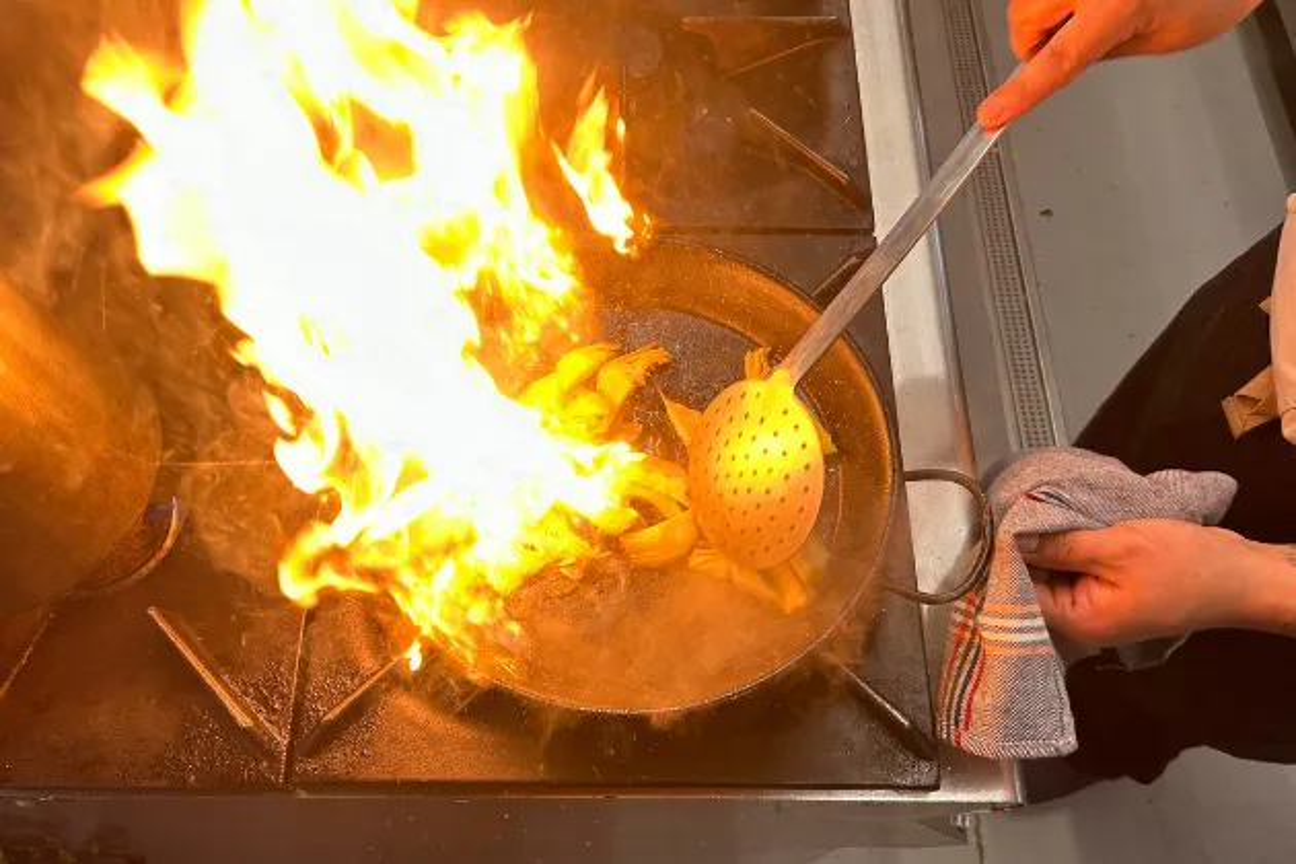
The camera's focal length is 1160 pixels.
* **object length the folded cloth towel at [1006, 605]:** 207 mm.
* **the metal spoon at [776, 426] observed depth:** 782 mm.
